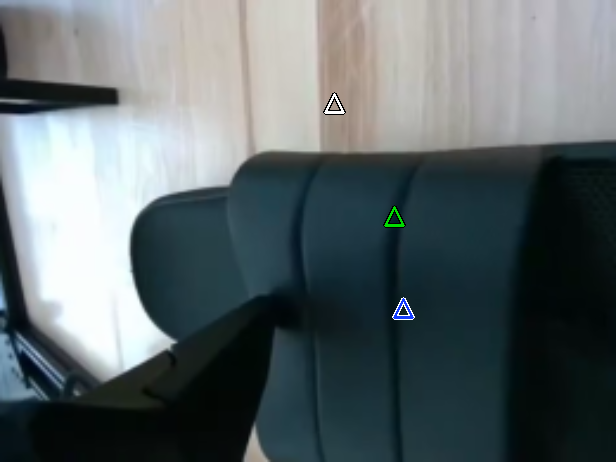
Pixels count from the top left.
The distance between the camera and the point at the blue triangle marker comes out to 9 centimetres.
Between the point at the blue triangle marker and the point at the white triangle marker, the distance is 10 centimetres.
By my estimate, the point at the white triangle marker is 16 centimetres from the camera.
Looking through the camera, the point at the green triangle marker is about 9 centimetres away.
